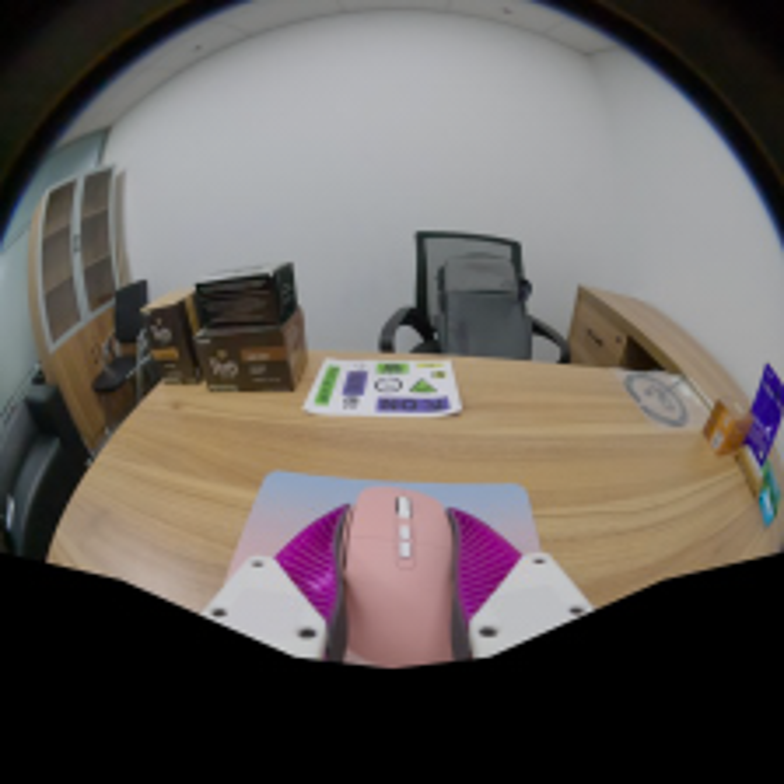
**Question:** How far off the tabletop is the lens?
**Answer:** It's 24.1 cm up.

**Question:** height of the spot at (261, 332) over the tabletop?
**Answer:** It's 9.3 cm up.

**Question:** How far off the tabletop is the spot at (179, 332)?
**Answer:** Its height is 9.9 cm.

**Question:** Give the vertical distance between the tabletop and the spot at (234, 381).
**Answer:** Its height is 2.0 cm.

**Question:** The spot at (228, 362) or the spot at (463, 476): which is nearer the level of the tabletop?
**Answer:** It's the spot at (463, 476).

